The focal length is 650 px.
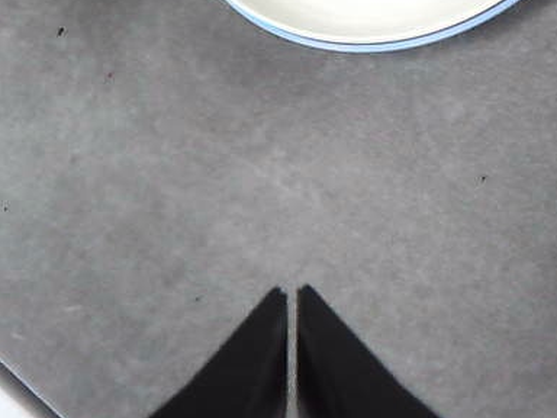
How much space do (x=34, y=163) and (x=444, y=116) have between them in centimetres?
20.9

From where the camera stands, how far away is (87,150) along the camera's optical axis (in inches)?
13.17

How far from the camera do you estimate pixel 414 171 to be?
0.282 m

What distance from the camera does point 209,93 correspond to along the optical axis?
0.320 meters

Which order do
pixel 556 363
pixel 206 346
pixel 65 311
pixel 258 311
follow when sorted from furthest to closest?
pixel 65 311, pixel 206 346, pixel 556 363, pixel 258 311

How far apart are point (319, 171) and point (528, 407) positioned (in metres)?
0.126

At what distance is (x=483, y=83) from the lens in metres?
0.278

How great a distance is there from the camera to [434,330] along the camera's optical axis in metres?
0.270

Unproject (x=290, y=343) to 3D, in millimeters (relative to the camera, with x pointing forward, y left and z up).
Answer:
(286, -5, -57)

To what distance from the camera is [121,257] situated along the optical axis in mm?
319

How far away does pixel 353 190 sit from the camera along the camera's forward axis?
0.289 m

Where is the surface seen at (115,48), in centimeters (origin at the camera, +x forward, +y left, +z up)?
(34.0, 8.6, 8.4)

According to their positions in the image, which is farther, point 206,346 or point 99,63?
point 99,63

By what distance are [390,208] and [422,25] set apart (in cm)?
8.0

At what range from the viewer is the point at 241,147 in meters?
0.310

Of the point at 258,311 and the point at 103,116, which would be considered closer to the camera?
the point at 258,311

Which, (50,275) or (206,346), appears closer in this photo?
(206,346)

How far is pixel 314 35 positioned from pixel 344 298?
11.4cm

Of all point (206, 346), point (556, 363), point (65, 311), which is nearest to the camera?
point (556, 363)

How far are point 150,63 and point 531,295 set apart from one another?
0.211 meters

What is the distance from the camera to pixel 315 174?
11.66 inches

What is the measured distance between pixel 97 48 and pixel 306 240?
0.155 m

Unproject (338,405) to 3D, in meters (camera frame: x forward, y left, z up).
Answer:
(0.083, -0.007, -0.024)
